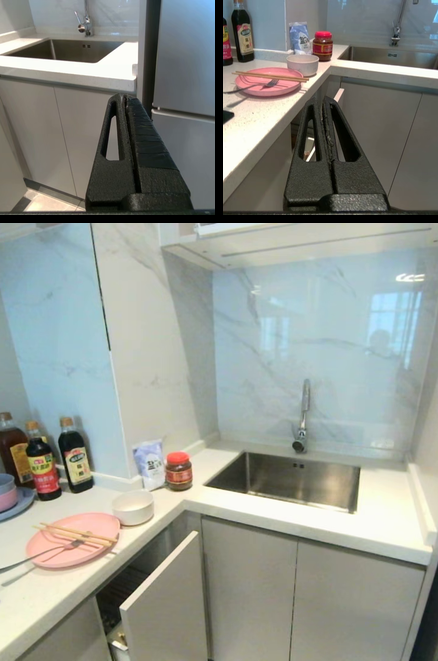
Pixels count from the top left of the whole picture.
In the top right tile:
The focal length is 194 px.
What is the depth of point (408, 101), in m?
0.79
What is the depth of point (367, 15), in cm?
121.4
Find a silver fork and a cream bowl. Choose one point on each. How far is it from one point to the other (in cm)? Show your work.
Silver fork: at (250, 87), depth ≈ 55.5 cm
Cream bowl: at (302, 64), depth ≈ 65.8 cm
Offset in the image plane ≈ 17.6 cm
Depth offset = 65.8 - 55.5 = 10.3 cm
Straight-line distance = √(offset in the image plane² + depth offset²) = √(17.6² + 10.3²) = 20.4 cm
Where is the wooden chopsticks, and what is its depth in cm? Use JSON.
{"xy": [270, 76], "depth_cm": 59.5}
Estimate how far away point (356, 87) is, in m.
0.84
